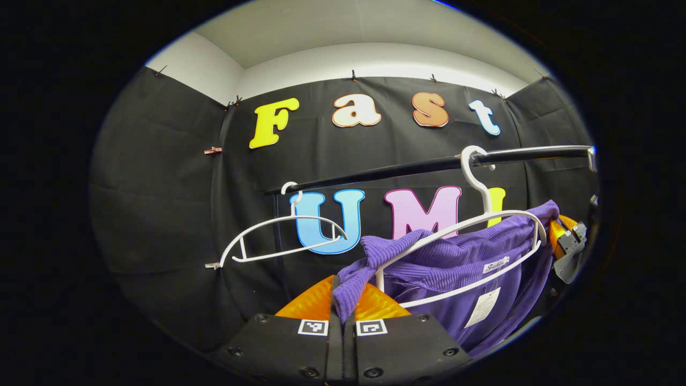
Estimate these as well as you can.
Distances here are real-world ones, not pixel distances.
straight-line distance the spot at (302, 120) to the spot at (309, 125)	0.054 m
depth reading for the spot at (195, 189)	0.681 m
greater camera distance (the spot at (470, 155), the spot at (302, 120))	The spot at (302, 120)
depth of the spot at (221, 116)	0.846 m
